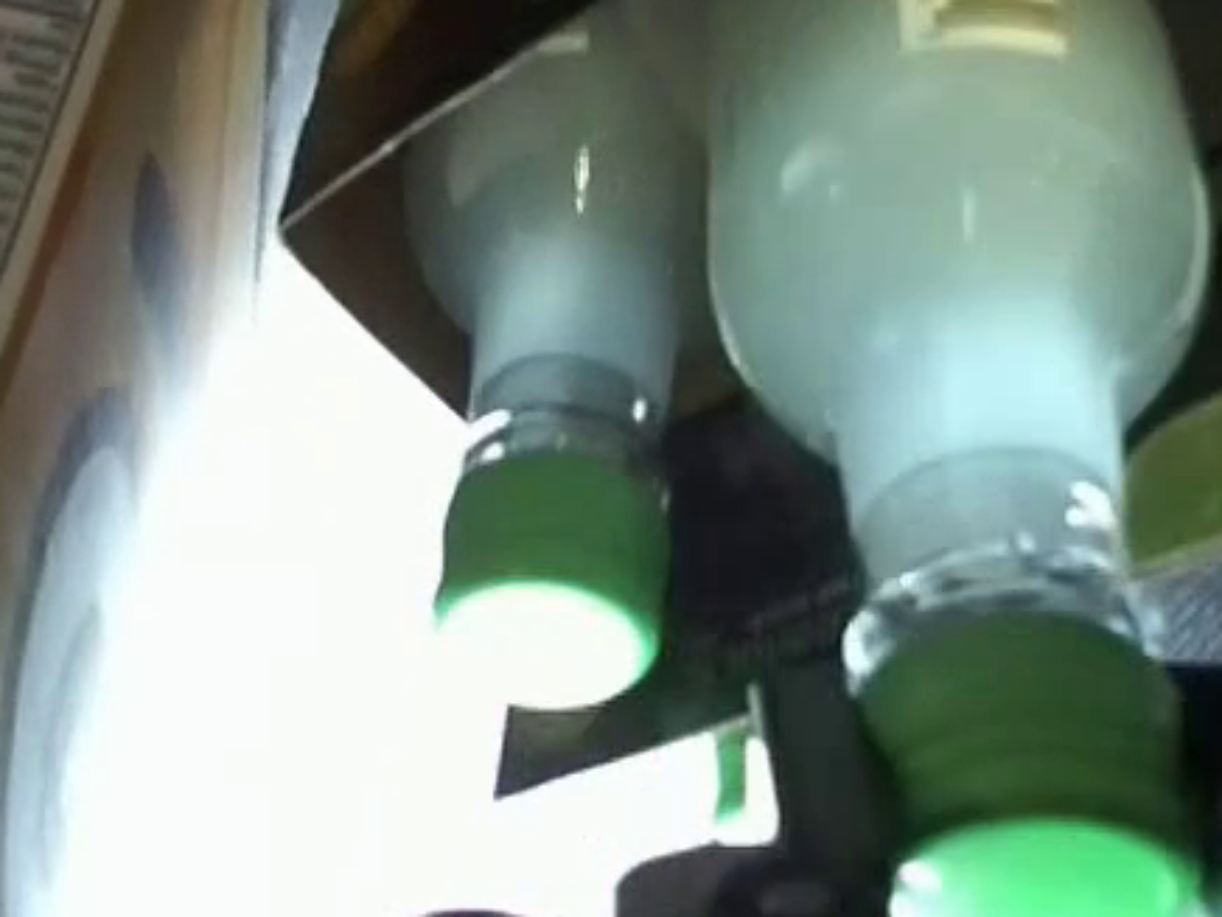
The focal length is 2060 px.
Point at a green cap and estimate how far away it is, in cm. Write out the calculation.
Position in the image: (1021, 708)
Edges: (905, 808), (1178, 775)
Span in pixels = √((1178 - 905)² + (808 - 775)²) = 275 px
Physical span ≈ 2.1 cm
Distance from the camera = focal length · physical span / span in pixels = 2060 · 2.1 / 275 = 15.7 cm
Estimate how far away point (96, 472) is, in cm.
23.2
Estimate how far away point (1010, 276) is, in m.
0.184
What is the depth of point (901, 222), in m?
0.189
